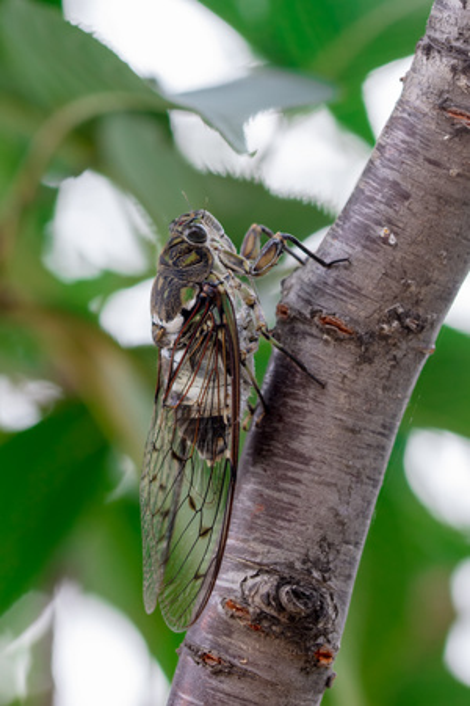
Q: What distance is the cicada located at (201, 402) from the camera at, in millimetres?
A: 204 millimetres.
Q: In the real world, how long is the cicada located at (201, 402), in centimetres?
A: 6.3 centimetres.
